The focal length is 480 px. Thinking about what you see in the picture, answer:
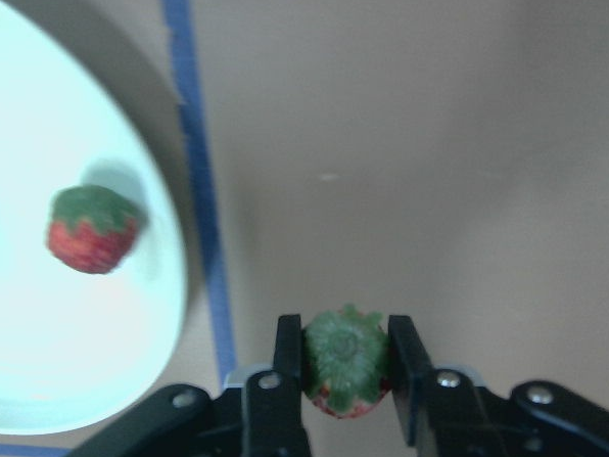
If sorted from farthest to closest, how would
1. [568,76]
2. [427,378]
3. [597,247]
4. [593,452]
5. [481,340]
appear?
[481,340] → [597,247] → [568,76] → [427,378] → [593,452]

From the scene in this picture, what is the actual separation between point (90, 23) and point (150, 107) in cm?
3.3

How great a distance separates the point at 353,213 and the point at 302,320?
0.184 feet

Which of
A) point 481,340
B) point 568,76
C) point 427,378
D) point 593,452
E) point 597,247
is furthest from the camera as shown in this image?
point 481,340

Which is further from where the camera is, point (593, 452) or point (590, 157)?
point (590, 157)

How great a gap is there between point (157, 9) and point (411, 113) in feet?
0.306

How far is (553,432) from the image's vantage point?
0.320 ft

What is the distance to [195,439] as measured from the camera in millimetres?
102

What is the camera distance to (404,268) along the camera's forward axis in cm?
19.6

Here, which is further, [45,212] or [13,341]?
[13,341]

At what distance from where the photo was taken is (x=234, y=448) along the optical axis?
8.3cm

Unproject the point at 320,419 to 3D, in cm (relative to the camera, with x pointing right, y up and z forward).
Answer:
(0.8, -9.5, 23.7)

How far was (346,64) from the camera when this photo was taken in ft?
0.538

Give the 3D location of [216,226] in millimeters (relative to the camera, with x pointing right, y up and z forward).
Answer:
(-36, 1, 195)

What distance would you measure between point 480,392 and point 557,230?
0.100 m

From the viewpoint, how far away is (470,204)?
7.14 inches

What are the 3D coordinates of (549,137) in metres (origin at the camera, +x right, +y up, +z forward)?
(0.087, 0.032, 0.168)

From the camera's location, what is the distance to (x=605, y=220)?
17.9 cm

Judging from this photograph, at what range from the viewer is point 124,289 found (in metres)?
0.201

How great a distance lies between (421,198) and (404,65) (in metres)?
0.049

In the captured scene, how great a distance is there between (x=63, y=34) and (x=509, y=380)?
0.229 meters

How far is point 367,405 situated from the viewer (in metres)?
0.131

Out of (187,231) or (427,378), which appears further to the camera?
(187,231)
